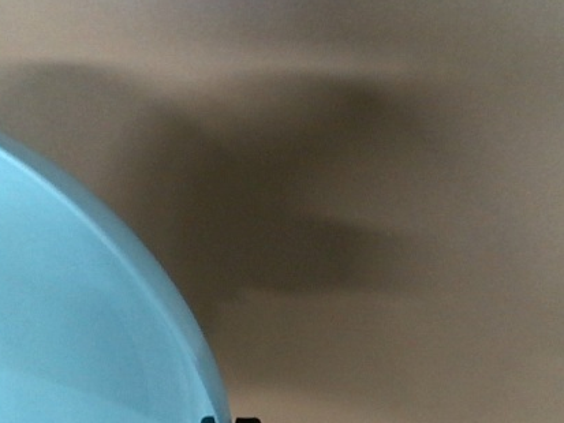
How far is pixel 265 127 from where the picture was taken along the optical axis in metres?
0.219

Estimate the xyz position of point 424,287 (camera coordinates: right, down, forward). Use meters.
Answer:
(0.061, 0.033, 0.228)

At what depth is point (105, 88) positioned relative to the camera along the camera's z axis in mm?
235

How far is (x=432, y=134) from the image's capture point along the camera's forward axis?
0.199 meters

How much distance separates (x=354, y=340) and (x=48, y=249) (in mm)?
146

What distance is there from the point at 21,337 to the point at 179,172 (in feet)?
0.317

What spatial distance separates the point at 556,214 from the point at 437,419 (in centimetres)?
12.1

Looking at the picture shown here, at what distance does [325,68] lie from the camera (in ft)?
0.660

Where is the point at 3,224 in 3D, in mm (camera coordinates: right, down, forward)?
(-94, 4, 175)

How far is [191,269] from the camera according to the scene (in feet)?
0.869

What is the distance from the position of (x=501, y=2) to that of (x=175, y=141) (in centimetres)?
13.7

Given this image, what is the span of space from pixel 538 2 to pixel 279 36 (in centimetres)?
8.7

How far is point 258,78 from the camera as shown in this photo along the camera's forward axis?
21.1 centimetres

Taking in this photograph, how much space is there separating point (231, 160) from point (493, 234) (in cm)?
11.1

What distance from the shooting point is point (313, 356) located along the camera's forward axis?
265 millimetres

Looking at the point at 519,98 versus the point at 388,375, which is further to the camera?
the point at 388,375

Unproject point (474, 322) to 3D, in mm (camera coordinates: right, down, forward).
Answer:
(83, 48, 227)

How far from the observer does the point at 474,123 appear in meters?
0.193

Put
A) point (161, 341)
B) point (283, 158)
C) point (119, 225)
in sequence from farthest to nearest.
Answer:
point (283, 158) > point (161, 341) > point (119, 225)

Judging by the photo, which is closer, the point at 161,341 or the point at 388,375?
the point at 161,341

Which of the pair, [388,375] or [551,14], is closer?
[551,14]

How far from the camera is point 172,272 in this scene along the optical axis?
270mm

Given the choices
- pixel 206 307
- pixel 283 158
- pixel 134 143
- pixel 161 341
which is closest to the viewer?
pixel 161 341
